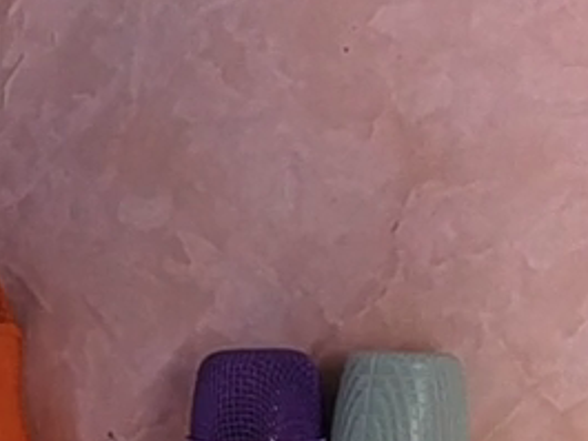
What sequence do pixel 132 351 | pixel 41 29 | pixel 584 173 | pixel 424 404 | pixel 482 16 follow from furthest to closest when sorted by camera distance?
1. pixel 41 29
2. pixel 132 351
3. pixel 482 16
4. pixel 584 173
5. pixel 424 404

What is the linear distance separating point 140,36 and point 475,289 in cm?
18.0

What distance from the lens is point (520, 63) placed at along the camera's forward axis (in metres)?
0.276

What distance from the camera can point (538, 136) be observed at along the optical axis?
0.269 metres

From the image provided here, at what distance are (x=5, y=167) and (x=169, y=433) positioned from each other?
0.146 m

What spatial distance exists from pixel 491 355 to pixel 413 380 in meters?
0.045

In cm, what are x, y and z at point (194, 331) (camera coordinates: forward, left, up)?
(29.9, 3.8, -4.3)

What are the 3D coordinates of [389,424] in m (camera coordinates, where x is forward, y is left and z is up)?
(0.227, -0.028, -0.061)

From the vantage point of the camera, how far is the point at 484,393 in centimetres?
25.9

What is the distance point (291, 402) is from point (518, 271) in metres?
0.089

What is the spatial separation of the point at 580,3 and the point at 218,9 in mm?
149

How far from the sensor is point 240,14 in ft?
1.047

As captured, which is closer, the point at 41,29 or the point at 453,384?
the point at 453,384

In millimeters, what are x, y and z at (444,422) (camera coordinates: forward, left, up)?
(229, -45, -61)

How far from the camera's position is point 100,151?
329 millimetres

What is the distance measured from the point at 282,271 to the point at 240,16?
10.9 cm

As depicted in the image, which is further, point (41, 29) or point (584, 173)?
point (41, 29)

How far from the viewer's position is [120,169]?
0.324 metres

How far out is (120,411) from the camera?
30.3cm

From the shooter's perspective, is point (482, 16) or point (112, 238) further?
point (112, 238)

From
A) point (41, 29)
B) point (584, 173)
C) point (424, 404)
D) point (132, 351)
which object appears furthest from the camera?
point (41, 29)

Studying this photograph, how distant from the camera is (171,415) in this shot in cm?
29.6

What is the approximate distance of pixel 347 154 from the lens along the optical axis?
0.958 ft
